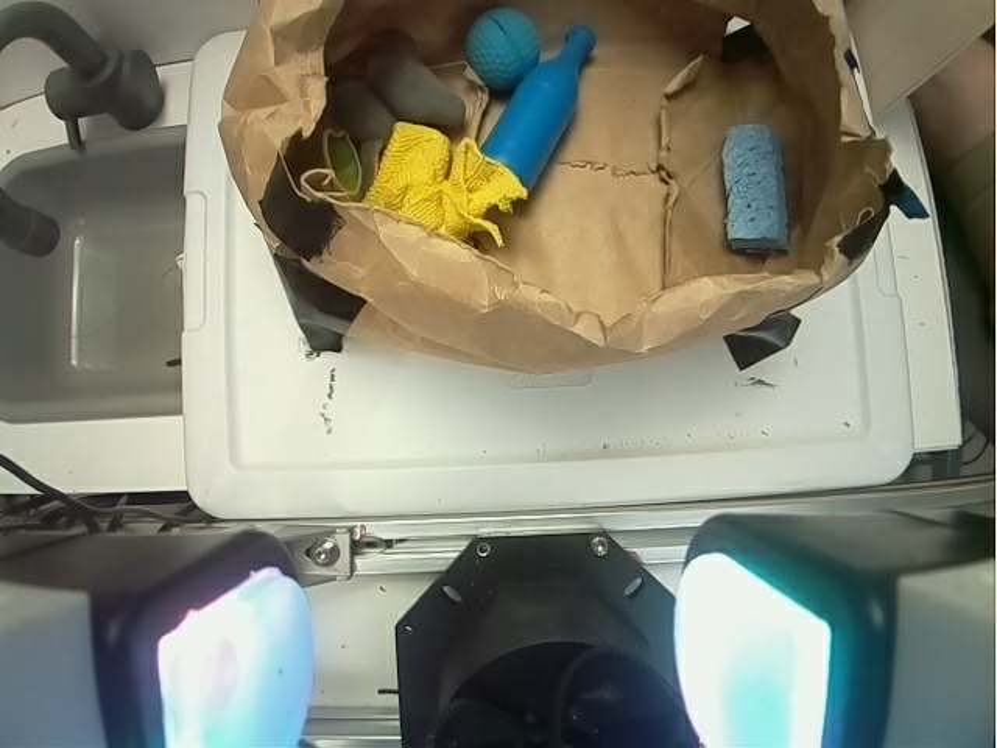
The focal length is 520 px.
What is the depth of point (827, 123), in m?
0.204
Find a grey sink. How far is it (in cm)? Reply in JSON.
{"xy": [94, 281], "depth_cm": 37.6}
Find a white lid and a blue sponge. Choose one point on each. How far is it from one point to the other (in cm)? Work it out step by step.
White lid: pixel (546, 444), depth ~ 27.7 cm
Blue sponge: pixel (756, 187), depth ~ 25.7 cm
Gap across the image ~ 17.2 cm
Depth gap = 27.7 - 25.7 = 2.0 cm
Straight-line distance = sqrt(gap across the image**2 + depth gap**2) = sqrt(17.2**2 + 2.0**2) = 17.3 cm
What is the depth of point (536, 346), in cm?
16.7
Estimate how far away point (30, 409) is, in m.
0.323
